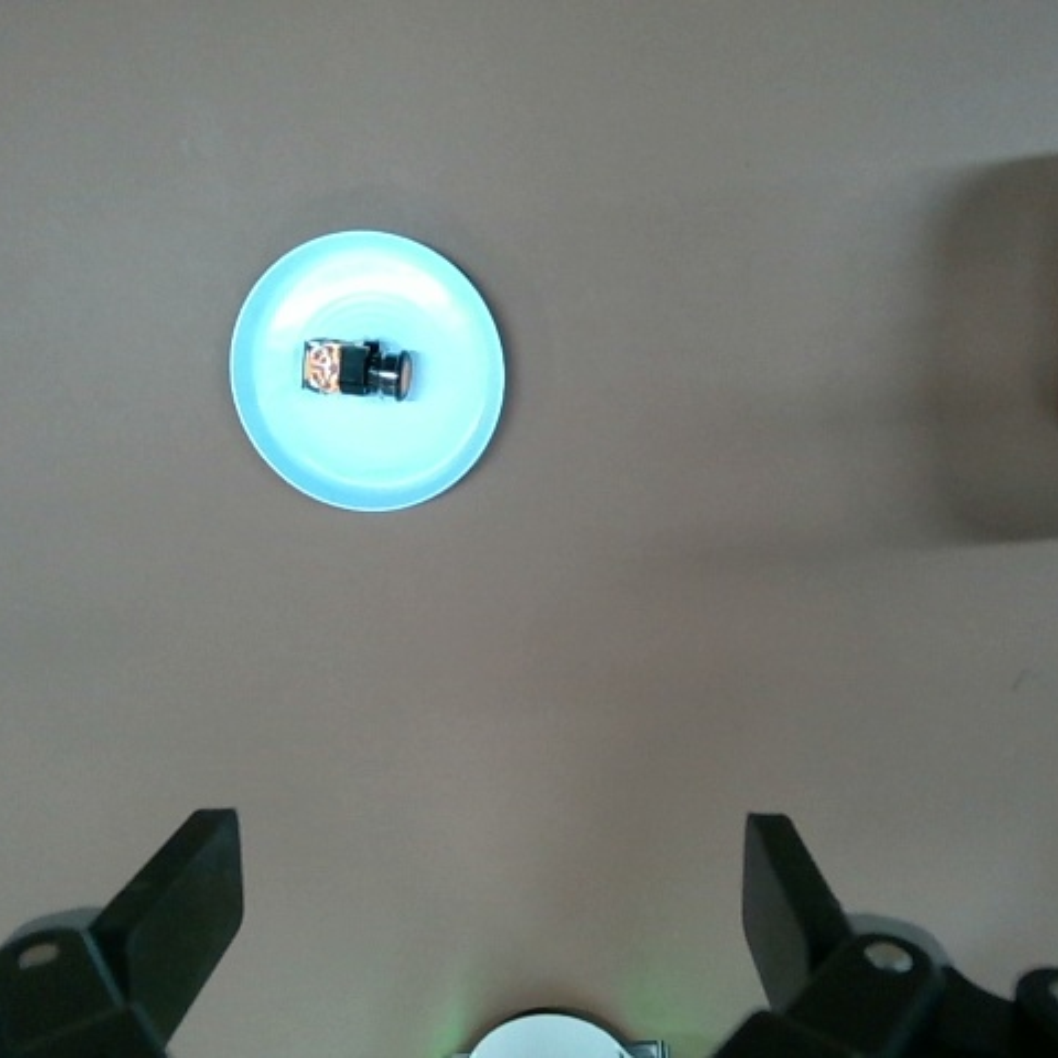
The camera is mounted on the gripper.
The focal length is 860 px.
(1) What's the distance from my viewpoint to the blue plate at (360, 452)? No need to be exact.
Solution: about 60 cm
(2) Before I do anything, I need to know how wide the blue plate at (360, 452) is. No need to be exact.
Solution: about 18 cm
